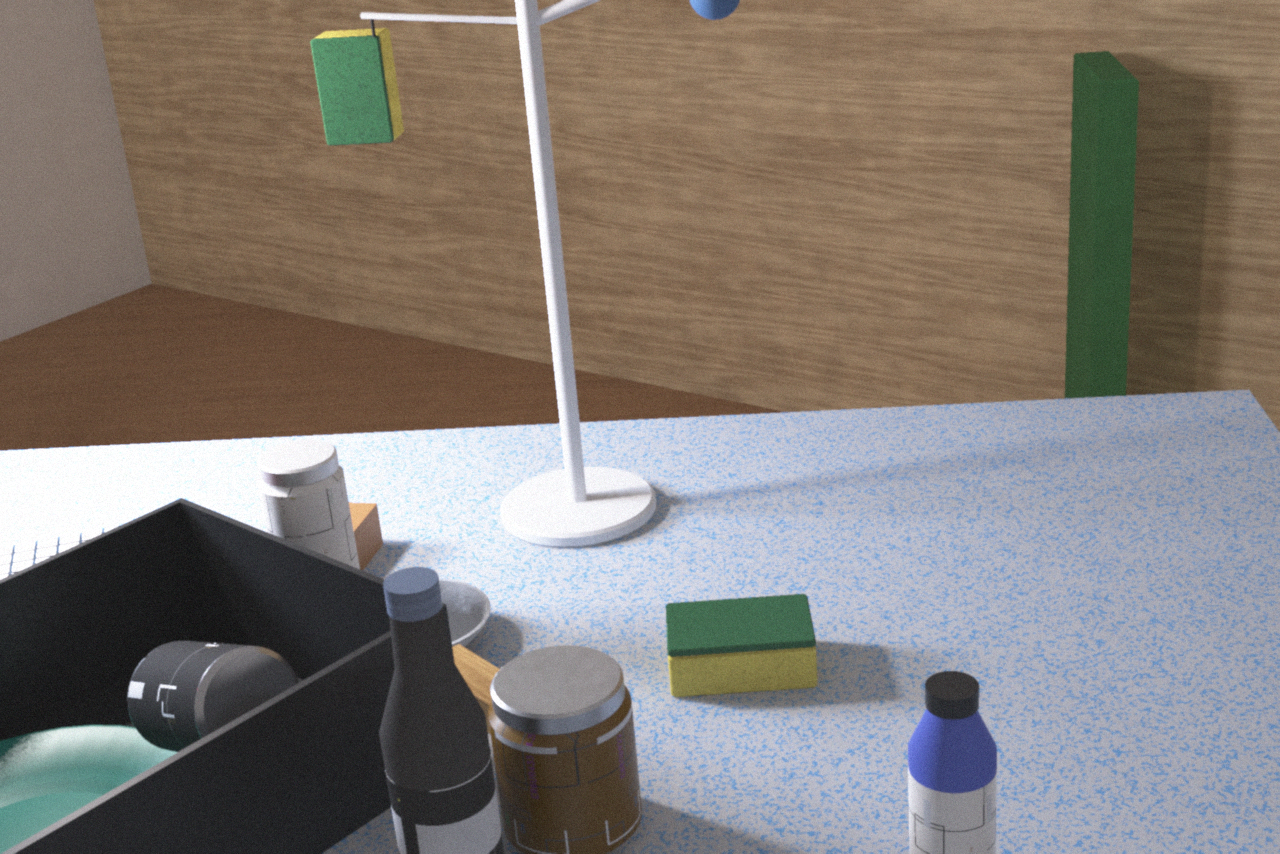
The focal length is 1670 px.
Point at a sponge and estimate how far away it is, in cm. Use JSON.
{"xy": [357, 86], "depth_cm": 135.3}
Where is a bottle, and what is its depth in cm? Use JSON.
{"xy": [952, 771], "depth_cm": 93.5}
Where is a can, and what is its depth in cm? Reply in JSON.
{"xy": [201, 689], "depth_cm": 104.0}
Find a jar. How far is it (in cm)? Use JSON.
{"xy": [565, 752], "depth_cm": 99.9}
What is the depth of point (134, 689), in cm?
110.9
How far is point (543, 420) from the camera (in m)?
3.795
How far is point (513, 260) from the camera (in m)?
4.057
